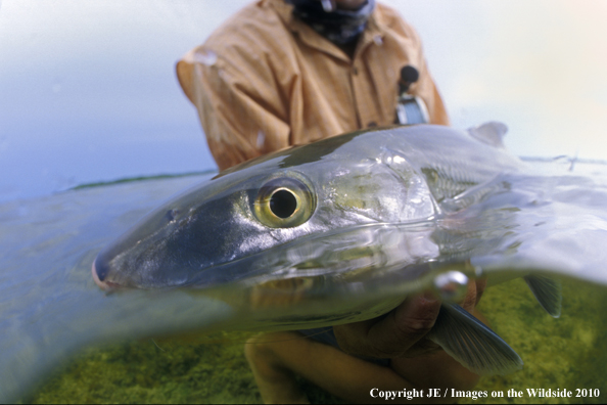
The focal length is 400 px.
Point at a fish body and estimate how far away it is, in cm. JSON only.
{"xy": [326, 233], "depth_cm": 22.0}
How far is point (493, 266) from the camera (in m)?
0.199
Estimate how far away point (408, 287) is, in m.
0.195
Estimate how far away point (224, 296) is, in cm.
18.9
